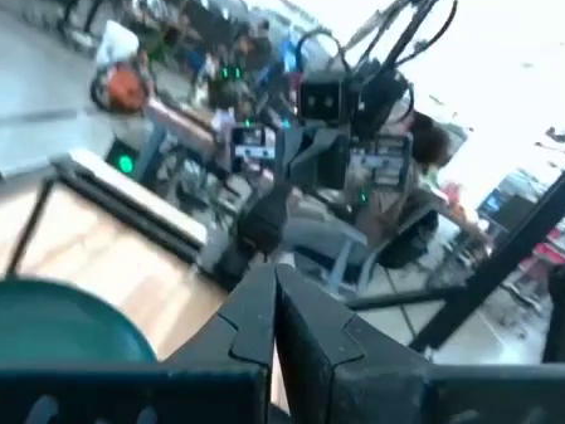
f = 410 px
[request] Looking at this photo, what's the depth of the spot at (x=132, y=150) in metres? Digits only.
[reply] 2.18
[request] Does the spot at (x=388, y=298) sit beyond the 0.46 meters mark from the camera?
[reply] Yes
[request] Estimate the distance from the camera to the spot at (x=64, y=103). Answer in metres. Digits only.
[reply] 3.48
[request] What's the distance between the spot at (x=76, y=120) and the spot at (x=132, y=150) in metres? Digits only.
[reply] 1.55
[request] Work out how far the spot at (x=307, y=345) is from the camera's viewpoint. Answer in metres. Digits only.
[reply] 0.07
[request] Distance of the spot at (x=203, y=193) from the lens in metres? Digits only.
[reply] 2.90
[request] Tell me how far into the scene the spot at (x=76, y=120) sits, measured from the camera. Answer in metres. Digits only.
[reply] 3.33
